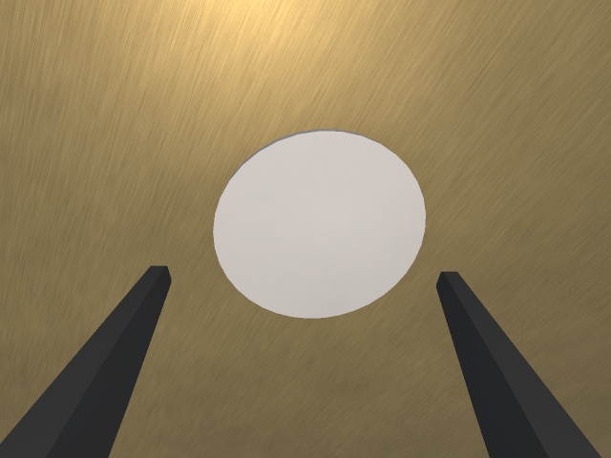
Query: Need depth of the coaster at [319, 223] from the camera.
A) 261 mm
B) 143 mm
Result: B
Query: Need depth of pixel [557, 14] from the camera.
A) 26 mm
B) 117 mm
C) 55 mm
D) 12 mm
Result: B
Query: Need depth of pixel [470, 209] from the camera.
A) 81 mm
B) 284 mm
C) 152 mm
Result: C
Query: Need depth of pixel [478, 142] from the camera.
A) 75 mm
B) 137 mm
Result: B
